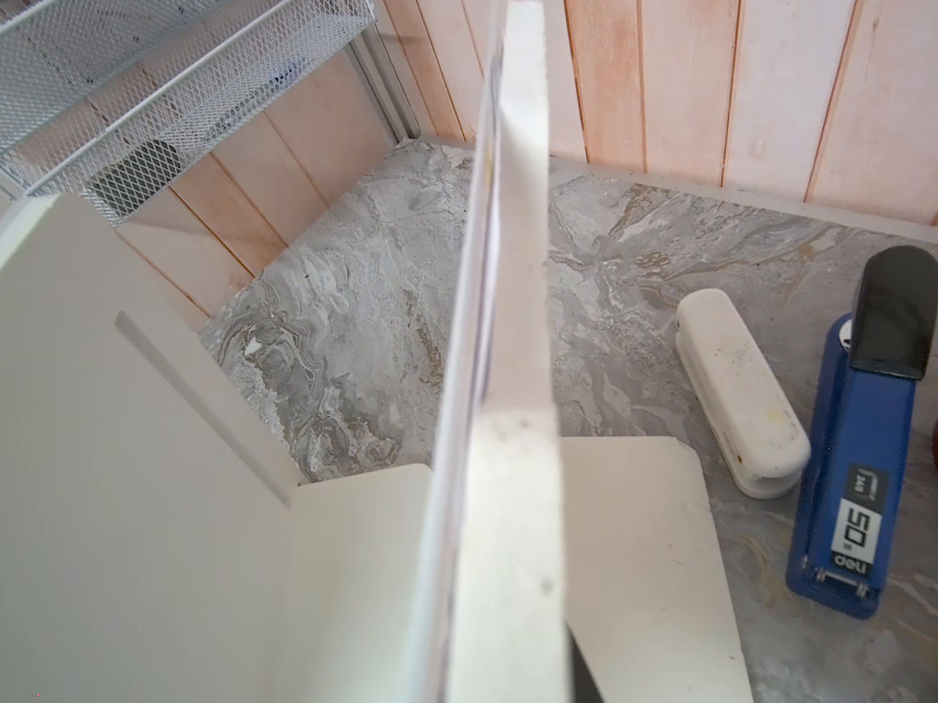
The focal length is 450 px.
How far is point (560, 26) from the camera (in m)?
0.386
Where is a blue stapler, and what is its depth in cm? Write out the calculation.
Pixel: (877, 342)
Edges: (827, 605), (896, 247)
Apparent size = sqrt((896 - 827)**2 + (605 - 247)**2) = 365 px
Actual size ~ 15.3 cm
Depth = focal length * actual size / apparent size = 450 * 15.3 / 365 = 18.9 cm
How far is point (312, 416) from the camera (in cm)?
36.9
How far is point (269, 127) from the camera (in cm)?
50.6
